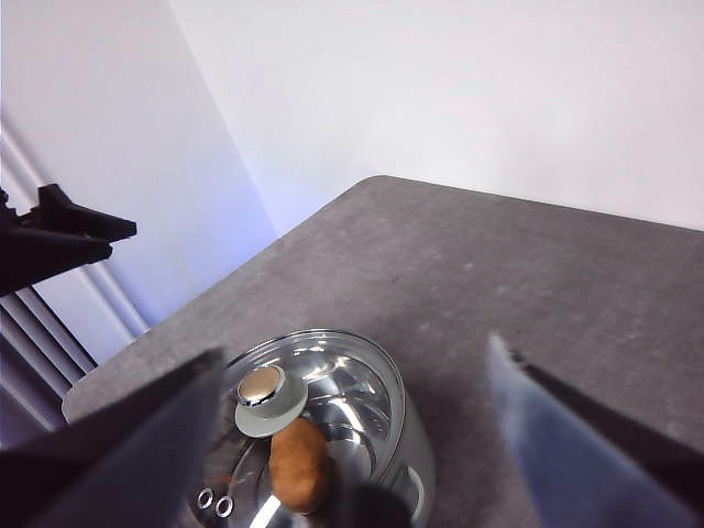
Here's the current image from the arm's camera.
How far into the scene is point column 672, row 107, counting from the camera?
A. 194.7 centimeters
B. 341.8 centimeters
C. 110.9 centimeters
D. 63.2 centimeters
D. 63.2 centimeters

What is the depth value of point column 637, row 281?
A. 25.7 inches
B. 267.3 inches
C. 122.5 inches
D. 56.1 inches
A. 25.7 inches

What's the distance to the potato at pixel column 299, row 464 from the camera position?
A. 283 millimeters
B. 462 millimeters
B. 462 millimeters

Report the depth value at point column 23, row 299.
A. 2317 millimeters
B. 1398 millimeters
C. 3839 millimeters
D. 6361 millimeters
B. 1398 millimeters

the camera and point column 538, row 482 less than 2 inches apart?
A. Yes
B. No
B. No

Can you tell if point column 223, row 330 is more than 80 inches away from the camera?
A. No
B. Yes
A. No

